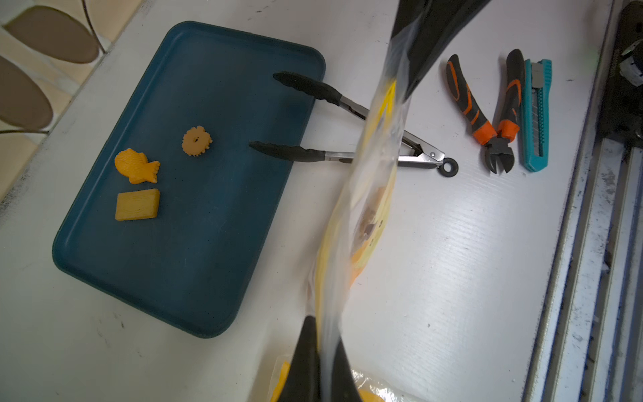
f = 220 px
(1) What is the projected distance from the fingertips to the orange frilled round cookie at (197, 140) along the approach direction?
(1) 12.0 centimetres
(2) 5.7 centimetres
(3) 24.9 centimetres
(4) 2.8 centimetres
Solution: 3
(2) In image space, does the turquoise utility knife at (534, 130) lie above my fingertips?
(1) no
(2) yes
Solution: 2
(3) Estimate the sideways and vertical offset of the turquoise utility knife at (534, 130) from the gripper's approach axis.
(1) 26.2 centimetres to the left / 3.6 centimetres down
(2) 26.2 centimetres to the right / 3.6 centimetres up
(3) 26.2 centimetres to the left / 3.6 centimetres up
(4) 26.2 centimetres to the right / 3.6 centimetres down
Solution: 2
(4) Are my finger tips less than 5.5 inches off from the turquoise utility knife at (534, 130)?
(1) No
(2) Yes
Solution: 1
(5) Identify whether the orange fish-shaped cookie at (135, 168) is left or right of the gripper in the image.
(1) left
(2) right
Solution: 1
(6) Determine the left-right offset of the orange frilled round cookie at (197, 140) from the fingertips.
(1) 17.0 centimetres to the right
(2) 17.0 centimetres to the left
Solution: 2
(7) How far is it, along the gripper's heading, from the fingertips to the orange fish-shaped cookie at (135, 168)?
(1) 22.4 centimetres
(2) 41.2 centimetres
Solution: 1
